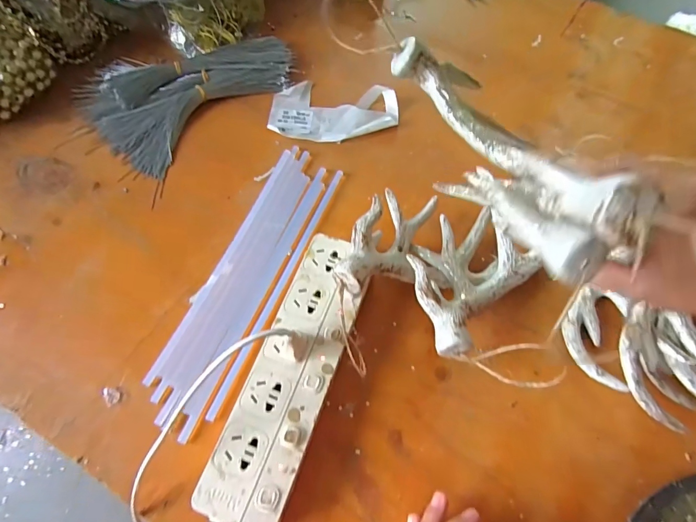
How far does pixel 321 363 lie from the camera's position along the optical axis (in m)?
0.360

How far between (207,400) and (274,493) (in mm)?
103

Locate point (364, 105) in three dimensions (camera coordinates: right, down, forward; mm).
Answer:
(22, -208, 552)

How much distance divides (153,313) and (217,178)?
17.4 centimetres

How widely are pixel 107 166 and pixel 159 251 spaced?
5.49 inches

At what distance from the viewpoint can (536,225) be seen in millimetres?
239

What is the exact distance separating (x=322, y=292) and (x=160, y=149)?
0.931ft

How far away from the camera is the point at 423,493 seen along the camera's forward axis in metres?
0.342

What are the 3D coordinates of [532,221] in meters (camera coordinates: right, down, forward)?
(0.107, -0.023, 0.241)

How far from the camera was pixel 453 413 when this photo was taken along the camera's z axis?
0.373m

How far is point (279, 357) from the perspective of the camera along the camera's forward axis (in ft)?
1.184

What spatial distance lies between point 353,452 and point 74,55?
622mm

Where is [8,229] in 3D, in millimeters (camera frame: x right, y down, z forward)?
(-368, -34, 448)

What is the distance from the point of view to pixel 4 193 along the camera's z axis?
0.463 metres

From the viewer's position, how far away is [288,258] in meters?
0.440

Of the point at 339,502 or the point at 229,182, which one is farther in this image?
the point at 229,182

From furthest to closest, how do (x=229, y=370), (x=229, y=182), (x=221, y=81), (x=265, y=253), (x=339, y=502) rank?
1. (x=221, y=81)
2. (x=229, y=182)
3. (x=265, y=253)
4. (x=229, y=370)
5. (x=339, y=502)

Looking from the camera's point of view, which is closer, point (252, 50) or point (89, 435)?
point (89, 435)

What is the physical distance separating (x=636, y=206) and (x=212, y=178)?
0.427 metres

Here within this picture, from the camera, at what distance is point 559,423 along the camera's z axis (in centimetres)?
36.9

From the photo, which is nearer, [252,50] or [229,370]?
[229,370]

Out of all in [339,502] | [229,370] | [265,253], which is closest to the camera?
[339,502]

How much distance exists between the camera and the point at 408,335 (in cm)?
40.8
